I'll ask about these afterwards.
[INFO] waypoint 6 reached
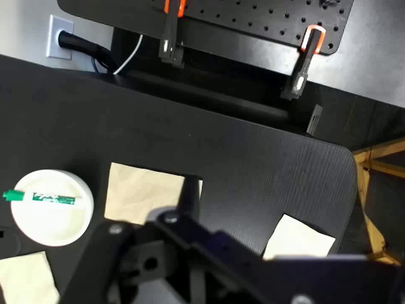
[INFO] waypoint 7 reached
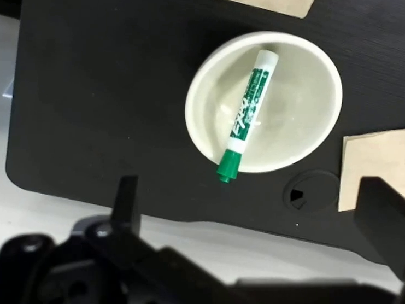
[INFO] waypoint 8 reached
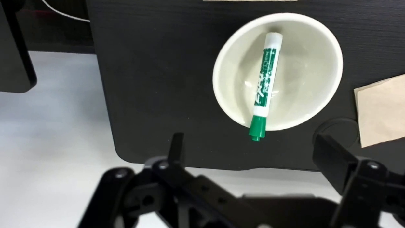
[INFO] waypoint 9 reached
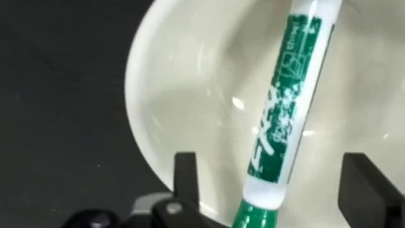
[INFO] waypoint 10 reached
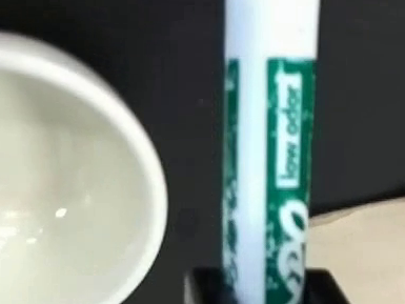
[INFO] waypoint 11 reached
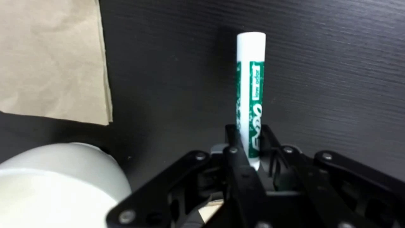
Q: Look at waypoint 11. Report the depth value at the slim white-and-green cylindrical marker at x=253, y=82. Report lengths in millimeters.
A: It's about 145 mm away.
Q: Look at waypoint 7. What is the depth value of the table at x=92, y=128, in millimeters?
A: It's roughly 401 mm from the lens.
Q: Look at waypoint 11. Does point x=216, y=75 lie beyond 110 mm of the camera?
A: yep
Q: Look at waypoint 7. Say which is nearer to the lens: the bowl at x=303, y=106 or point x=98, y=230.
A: I'd say point x=98, y=230.
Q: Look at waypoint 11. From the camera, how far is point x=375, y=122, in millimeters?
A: 208 mm from the camera.
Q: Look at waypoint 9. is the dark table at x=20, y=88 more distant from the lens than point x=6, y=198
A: nope
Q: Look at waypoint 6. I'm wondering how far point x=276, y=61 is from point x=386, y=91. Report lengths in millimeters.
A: They're about 187 mm apart.
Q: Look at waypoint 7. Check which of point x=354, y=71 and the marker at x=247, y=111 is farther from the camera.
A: It would be point x=354, y=71.
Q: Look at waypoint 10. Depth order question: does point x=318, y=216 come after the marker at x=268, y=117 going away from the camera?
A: yep
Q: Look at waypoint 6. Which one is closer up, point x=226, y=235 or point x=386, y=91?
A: It's point x=226, y=235.
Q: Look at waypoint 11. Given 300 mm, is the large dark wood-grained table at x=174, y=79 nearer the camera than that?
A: yep
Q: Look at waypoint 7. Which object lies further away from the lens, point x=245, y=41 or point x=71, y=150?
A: Point x=71, y=150, it's more distant.
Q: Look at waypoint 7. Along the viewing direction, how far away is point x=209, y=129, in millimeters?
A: About 360 mm.
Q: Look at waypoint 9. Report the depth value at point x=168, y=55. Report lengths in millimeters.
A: Around 168 mm.
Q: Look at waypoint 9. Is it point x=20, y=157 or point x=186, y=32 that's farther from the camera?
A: Point x=20, y=157 is deeper.
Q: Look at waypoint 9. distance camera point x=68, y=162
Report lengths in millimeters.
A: Close to 272 mm.
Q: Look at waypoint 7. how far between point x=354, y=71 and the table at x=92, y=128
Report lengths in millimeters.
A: I'd say 263 mm.
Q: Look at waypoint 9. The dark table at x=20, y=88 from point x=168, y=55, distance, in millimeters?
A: About 115 mm apart.
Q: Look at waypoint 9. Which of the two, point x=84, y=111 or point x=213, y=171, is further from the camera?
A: Point x=84, y=111 lies farther out.
